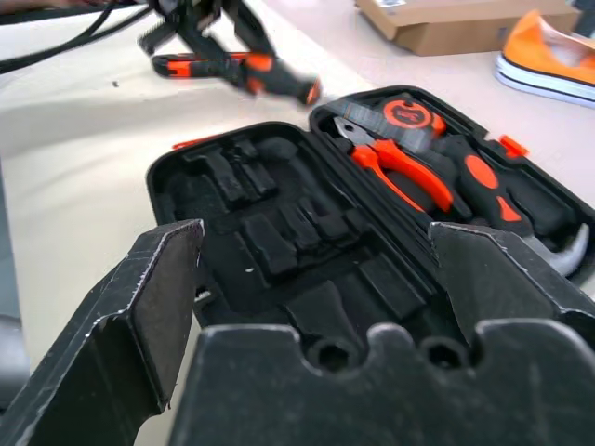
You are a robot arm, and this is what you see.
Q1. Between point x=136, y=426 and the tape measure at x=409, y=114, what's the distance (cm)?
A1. 34.6 centimeters

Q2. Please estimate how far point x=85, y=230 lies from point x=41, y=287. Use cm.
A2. 5.1 centimeters

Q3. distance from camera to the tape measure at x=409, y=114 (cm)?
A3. 34.8 centimeters

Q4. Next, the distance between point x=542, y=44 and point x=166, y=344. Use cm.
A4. 44.8 centimeters

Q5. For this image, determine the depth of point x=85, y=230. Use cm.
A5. 28.3 centimeters

